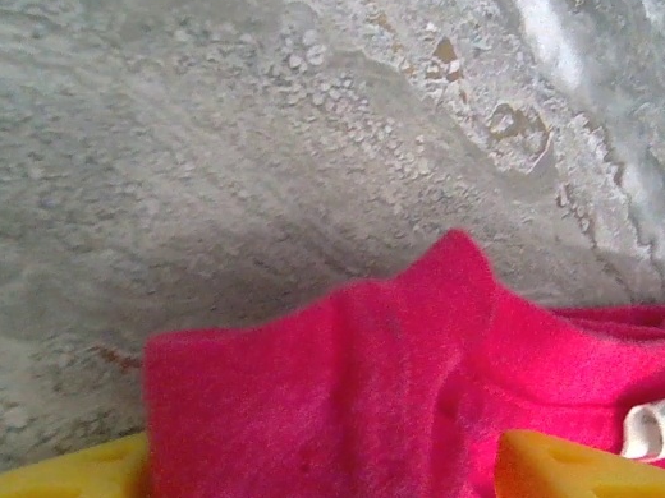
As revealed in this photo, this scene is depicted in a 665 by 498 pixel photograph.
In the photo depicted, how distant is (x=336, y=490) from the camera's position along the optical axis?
83mm

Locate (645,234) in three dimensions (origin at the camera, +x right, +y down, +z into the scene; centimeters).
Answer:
(9.9, -0.5, 15.8)

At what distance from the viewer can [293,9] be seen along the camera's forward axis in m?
0.09

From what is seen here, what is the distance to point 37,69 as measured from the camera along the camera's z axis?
74mm

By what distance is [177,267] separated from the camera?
0.09 m

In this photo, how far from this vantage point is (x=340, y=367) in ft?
0.28

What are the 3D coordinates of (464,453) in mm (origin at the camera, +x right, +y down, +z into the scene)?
(28, 44, 106)

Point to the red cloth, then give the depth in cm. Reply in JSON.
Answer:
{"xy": [338, 384], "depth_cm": 8.4}

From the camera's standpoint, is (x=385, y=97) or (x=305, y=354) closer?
(x=305, y=354)

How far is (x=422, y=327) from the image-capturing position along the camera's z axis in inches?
3.70

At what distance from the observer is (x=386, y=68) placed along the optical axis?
10.3 cm

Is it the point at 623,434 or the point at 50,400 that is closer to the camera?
the point at 50,400

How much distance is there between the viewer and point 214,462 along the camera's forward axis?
0.07 metres

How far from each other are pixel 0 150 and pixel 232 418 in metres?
0.05

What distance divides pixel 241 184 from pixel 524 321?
6.7 cm

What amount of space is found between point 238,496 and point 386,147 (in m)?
0.07

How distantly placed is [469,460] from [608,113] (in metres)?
0.10
